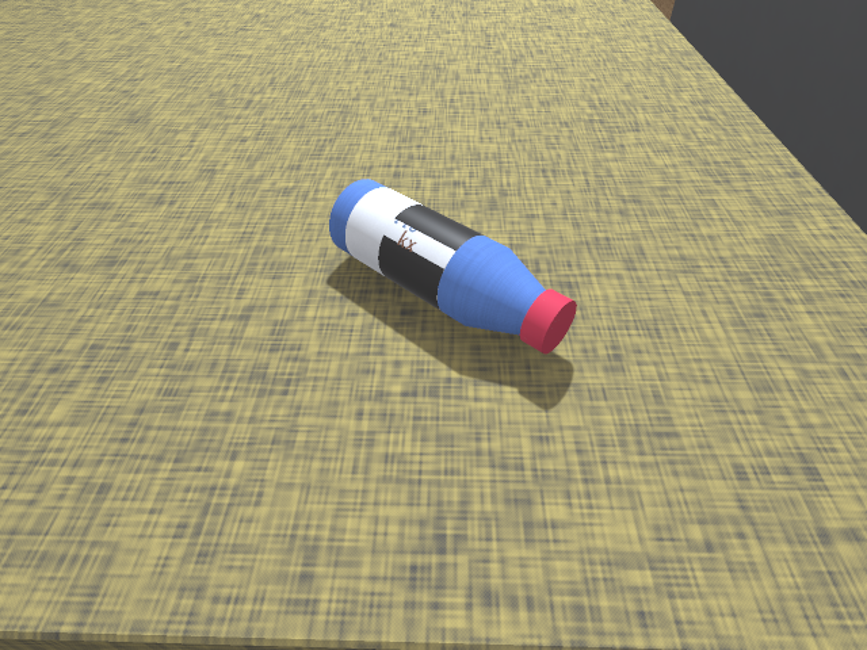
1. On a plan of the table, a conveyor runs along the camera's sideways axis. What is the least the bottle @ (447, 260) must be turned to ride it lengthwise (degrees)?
43
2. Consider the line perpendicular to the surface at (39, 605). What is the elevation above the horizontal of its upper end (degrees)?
90
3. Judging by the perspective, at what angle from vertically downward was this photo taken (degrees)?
44
